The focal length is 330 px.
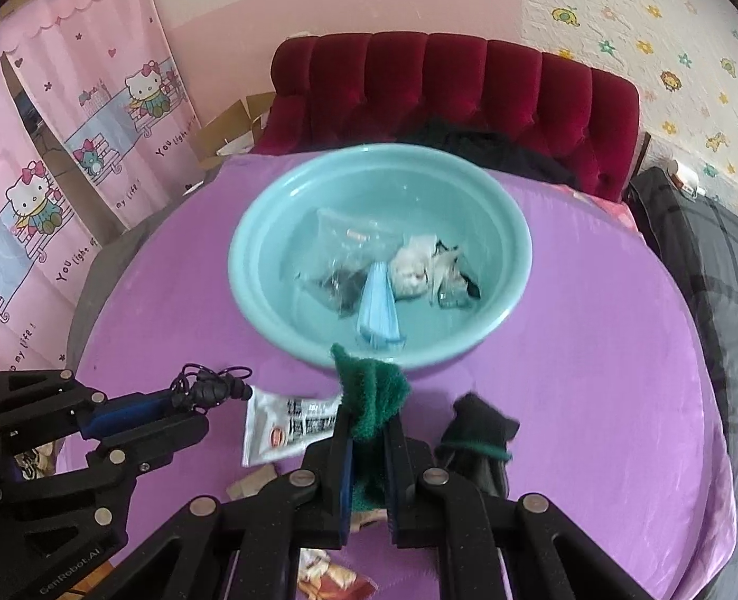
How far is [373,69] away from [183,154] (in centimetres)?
92.9

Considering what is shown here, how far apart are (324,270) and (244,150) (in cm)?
95.0

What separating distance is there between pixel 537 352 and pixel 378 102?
36.85 inches

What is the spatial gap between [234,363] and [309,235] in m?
0.17

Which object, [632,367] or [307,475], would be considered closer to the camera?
[307,475]

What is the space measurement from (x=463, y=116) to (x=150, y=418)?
1.04 meters

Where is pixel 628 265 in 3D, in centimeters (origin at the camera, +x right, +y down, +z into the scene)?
(34.2, -5.6, 32.7)

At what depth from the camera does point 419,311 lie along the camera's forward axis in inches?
12.95

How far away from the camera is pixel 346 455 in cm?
8.4

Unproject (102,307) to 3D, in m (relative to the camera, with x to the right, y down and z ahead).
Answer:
(-0.409, 0.000, 0.375)

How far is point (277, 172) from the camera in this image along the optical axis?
1.620 ft

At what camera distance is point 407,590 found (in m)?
0.18

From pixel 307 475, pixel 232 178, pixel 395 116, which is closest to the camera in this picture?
pixel 307 475

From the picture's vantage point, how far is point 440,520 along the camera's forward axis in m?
0.06

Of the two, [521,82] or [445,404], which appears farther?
[521,82]

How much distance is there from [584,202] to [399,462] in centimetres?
50.1

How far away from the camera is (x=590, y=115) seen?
70.6cm

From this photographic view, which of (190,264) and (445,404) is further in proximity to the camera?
(190,264)

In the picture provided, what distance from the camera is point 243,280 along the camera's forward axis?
0.26 m

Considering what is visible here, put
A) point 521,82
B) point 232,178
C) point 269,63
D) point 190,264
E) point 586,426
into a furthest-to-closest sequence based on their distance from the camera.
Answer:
point 269,63
point 521,82
point 232,178
point 190,264
point 586,426

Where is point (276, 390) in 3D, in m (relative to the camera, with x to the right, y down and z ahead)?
(-0.090, 0.087, 0.298)

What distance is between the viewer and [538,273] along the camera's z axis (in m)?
0.34

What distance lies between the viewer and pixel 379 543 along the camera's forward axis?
211mm
